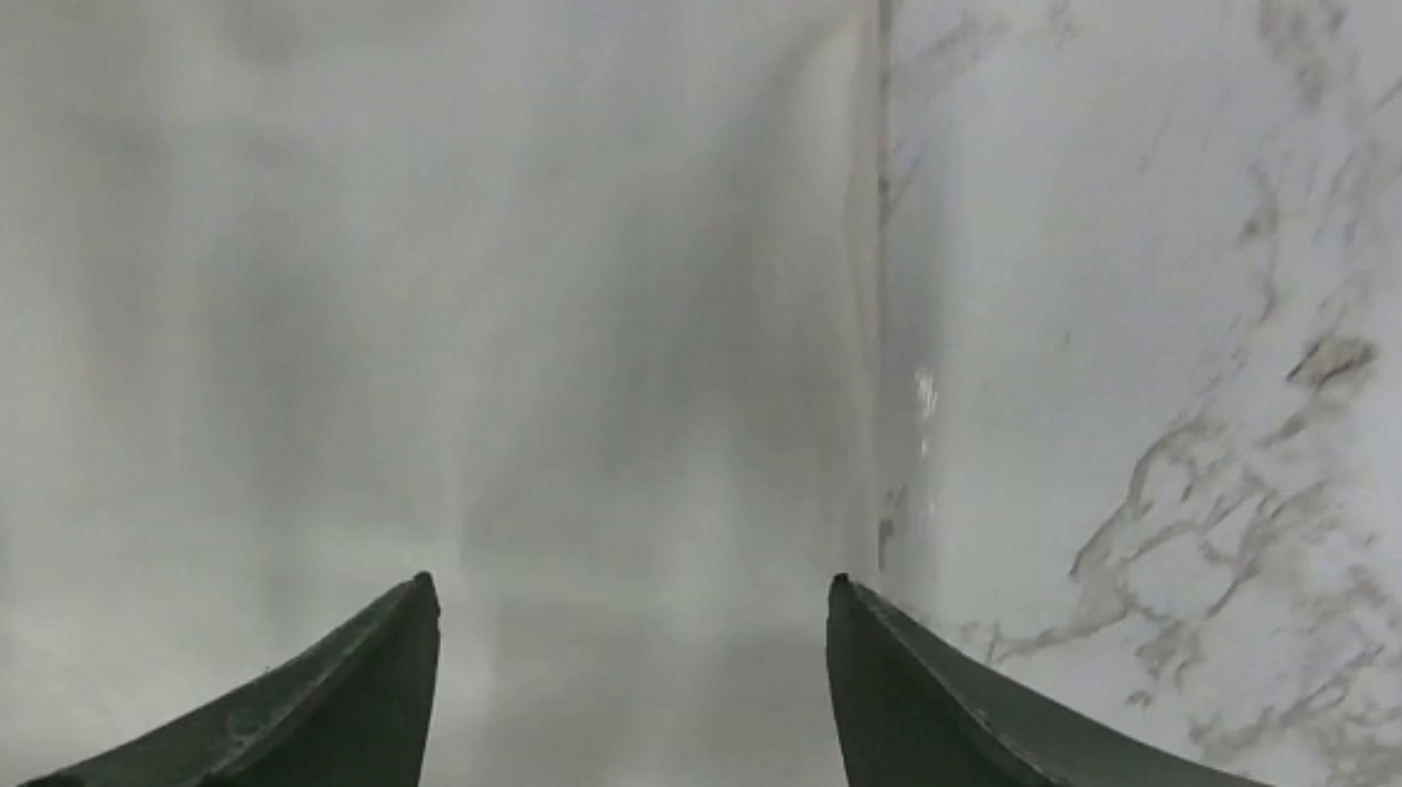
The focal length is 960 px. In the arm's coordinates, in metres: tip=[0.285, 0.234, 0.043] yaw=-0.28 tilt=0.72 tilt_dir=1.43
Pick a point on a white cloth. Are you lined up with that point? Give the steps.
White cloth: at (338, 237)
Where the gripper would land, going straight down: (645, 571)
Gap right in the picture: about -0.052 m
Gap up in the picture: about 0.059 m
Picture right, in the arm's axes = (cos(yaw), sin(yaw)) = (cos(-0.28), sin(-0.28)) = (0.961, -0.276)
Picture up, in the arm's axes = (-sin(yaw), cos(yaw)) = (0.276, 0.961)
Move = gap right * picture right + gap up * picture up = -0.052 * (0.961, -0.276) + 0.059 * (0.276, 0.961) = (-0.034, 0.071) m
Target = tip + move = (0.285, 0.234) + (-0.034, 0.071) = (0.251, 0.305) m
Distance to move = sqrt((-0.034)^2 + 0.071^2) = 0.079 m
Lined up (within 0.02 m)? 0.079 >= 0.02, so no
